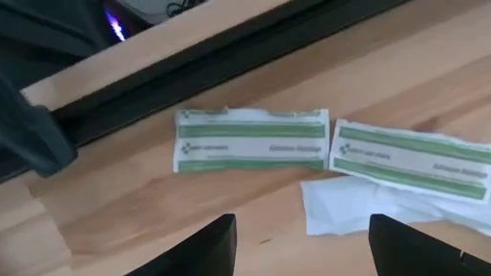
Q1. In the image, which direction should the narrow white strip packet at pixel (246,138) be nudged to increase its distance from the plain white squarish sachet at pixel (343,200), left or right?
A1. left

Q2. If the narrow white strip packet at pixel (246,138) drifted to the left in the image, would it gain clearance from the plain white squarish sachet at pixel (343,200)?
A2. yes

